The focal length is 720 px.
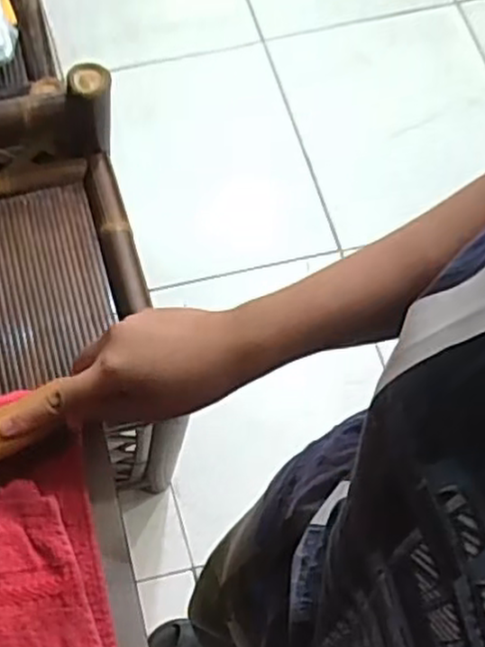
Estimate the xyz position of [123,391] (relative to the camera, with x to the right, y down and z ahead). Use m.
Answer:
(-0.073, 0.042, 0.437)

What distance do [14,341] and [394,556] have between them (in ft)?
3.221

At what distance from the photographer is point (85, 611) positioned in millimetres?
420

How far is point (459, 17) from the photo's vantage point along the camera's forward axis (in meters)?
1.966

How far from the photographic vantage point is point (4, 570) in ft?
1.388

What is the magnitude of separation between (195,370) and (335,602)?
16.5 cm

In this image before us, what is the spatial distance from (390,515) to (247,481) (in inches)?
45.37

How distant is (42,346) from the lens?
1165 millimetres

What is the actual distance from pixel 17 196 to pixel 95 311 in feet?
0.777

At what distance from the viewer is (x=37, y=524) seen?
0.437 m

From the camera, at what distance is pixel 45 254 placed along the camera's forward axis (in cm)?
121.5

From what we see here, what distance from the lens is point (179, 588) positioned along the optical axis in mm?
1285

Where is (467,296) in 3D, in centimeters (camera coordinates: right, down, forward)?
(7.5, -0.6, 27.5)

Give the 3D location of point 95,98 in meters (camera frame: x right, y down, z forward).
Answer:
(-0.239, -0.342, 1.194)

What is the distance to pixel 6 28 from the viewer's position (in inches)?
48.80

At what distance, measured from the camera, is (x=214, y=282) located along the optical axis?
1.585 m
